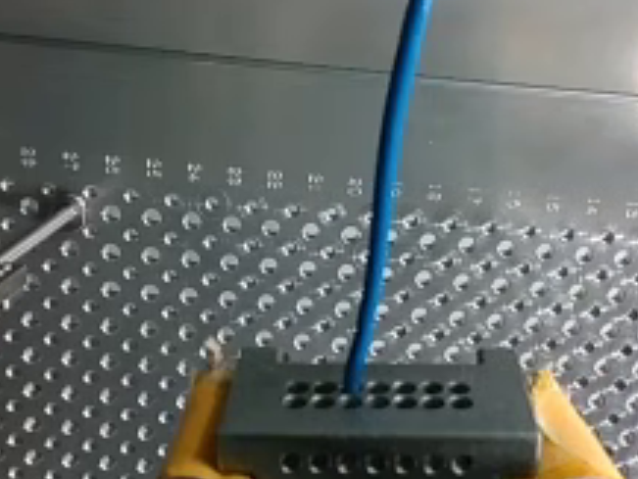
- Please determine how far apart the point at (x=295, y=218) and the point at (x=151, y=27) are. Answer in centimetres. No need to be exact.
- about 11 cm
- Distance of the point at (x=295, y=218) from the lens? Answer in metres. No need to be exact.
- about 0.45 m
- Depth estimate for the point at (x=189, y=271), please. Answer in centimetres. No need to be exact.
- about 46 cm
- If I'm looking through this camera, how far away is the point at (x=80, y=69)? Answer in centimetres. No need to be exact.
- about 43 cm
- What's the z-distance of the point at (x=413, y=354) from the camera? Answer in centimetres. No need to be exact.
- about 46 cm
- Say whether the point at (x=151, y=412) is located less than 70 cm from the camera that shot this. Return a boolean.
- true
